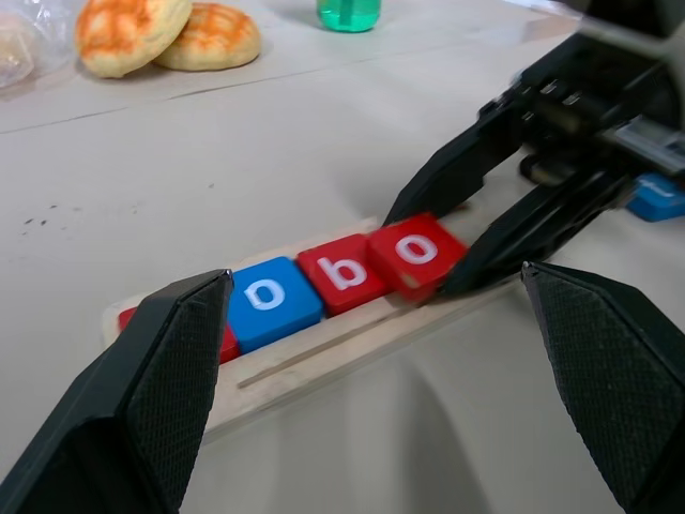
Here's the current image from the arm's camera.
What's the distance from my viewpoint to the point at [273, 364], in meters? About 0.135 meters from the camera.
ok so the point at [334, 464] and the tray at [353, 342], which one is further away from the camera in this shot I think the tray at [353, 342].
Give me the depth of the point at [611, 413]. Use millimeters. That's 71 millimeters.
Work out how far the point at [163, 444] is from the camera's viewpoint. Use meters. Roughly 0.066 meters from the viewpoint.
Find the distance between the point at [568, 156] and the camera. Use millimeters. Its depth is about 159 millimeters.
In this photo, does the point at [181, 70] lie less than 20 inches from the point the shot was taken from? yes
